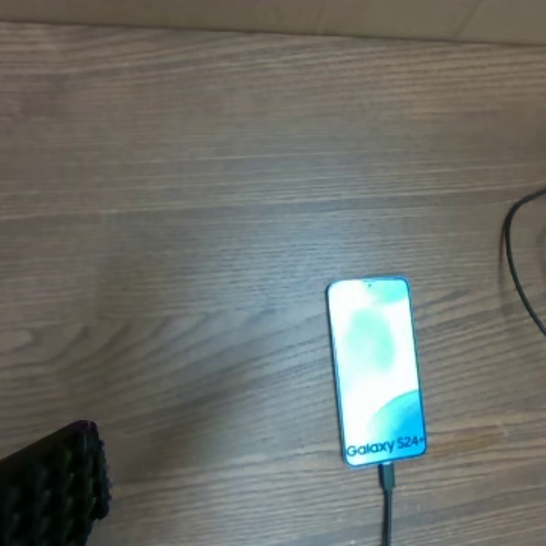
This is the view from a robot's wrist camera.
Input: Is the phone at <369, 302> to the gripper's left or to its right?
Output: right
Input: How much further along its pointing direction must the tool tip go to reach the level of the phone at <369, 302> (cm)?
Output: 31.0
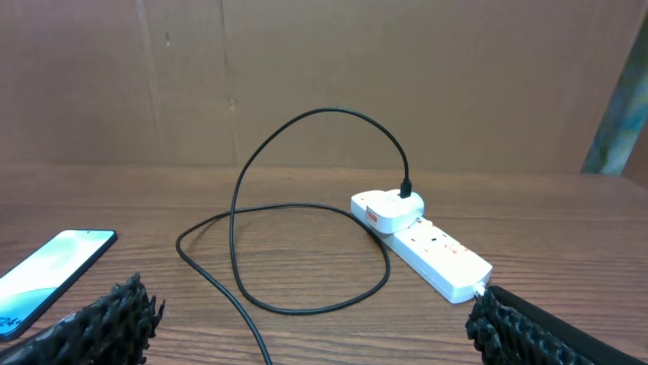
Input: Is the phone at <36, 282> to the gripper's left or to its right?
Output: left
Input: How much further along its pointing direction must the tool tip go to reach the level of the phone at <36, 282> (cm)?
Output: 19.3
